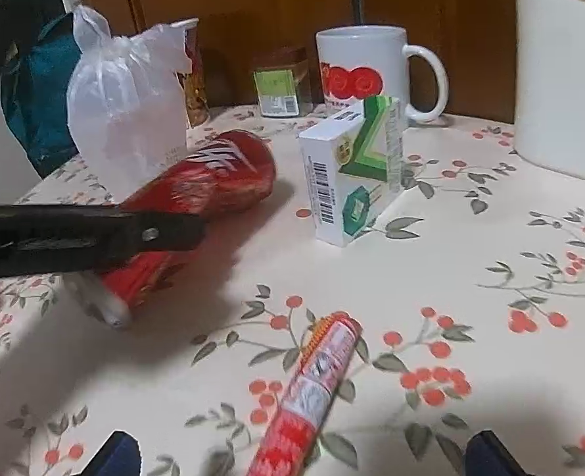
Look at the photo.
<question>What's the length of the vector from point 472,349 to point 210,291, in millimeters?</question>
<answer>138 millimeters</answer>
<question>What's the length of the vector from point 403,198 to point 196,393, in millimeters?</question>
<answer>180 millimeters</answer>
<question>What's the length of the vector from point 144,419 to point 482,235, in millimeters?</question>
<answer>208 millimeters</answer>
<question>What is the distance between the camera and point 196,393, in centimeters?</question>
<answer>16.4 centimeters</answer>
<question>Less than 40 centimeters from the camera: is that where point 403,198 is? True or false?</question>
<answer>true</answer>
